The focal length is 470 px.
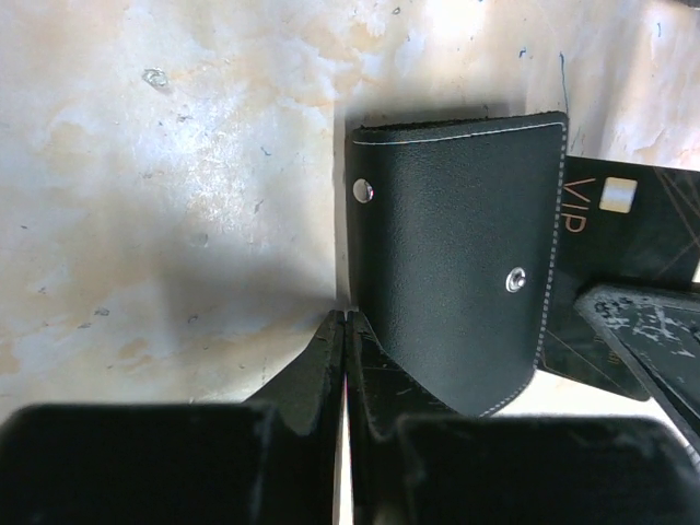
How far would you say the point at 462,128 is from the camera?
131mm

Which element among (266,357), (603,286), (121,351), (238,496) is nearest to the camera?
(238,496)

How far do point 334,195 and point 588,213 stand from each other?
0.300 ft

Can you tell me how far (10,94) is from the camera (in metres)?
0.088

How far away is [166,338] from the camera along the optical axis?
122 millimetres

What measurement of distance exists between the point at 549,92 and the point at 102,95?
152 millimetres

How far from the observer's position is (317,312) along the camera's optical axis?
5.83 inches

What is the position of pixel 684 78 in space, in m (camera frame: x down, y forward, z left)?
(-0.090, 0.231, -0.164)

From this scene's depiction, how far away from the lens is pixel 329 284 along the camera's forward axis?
0.147 meters

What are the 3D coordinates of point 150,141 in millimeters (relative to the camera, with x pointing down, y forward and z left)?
(-27, 105, 45)

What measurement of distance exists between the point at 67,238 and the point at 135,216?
1.5 cm

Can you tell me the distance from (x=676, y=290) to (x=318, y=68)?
0.444ft

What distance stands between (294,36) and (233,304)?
0.071 meters

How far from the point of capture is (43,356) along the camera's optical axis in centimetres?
10.6

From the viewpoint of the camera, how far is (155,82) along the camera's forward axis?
102mm

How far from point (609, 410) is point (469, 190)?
0.833ft

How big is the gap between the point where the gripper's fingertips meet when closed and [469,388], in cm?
5.3

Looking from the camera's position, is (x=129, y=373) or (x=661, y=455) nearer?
(x=661, y=455)

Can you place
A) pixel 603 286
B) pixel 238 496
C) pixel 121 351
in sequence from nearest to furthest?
pixel 238 496
pixel 121 351
pixel 603 286

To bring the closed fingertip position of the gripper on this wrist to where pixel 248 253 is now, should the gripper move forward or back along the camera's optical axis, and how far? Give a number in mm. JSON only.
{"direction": "back", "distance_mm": 21}

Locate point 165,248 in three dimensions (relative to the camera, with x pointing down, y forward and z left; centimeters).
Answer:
(-0.3, 11.5, 4.5)

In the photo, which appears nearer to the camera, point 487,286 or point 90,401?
point 90,401

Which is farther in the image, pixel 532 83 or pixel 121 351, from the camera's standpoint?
pixel 532 83

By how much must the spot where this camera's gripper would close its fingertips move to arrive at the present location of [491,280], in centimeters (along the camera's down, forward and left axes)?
(-1.3, 0.5, -4.8)

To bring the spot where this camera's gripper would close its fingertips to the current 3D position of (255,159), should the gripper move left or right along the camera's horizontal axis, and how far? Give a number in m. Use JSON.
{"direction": "left", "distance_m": 0.022}

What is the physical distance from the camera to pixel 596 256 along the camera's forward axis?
0.167 metres

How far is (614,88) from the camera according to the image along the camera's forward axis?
200mm
